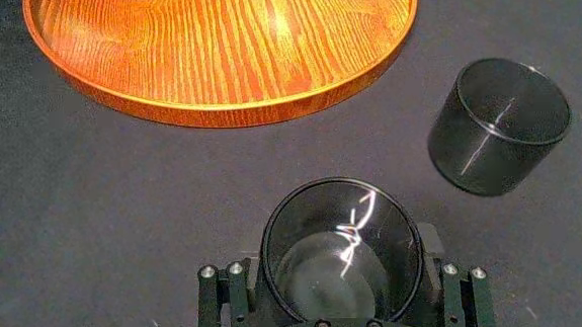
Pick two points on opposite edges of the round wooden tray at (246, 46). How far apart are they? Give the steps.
True size ~ 28.9 cm
Edge pixels: (27, 25), (410, 27)
Apparent size = sqrt((410 - 27)**2 + (27 - 25)**2) = 383 px
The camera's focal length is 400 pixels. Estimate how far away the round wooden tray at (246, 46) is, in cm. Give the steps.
Depth = focal length * true size / apparent size = 400 * 28.9 / 383 = 30.2 cm
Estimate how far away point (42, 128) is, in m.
0.254
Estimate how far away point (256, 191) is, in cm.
23.7
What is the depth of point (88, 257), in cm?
20.6
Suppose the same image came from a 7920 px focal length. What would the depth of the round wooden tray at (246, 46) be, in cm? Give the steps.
Depth = focal length * true size / apparent size = 7920 * 28.9 / 383 = 597.6 cm
